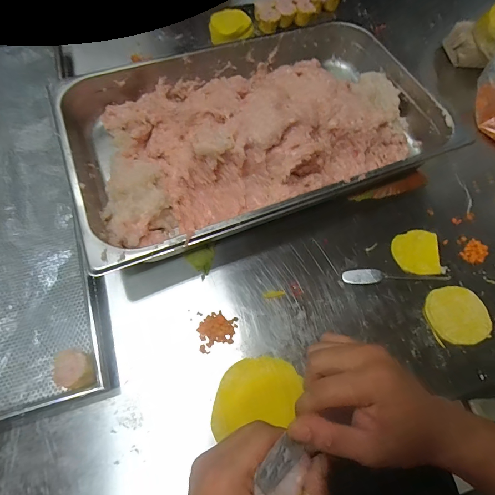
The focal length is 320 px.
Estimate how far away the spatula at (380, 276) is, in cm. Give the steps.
Opposite edges: (342, 281), (449, 276)
Real size ≈ 13.9 cm
Size in pixels = √((449 − 342)² + (281 − 276)²) = 107 px
Depth = focal length × real size / size in pixels = 320 × 13.9 / 107 = 41.6 cm
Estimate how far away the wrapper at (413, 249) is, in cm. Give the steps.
Opposite edges: (390, 252), (439, 252)
Real size ≈ 6.5 cm
Size in pixels = 439 − 390 = 49 px
Depth = focal length × real size / size in pixels = 320 × 6.5 / 49 = 42.4 cm
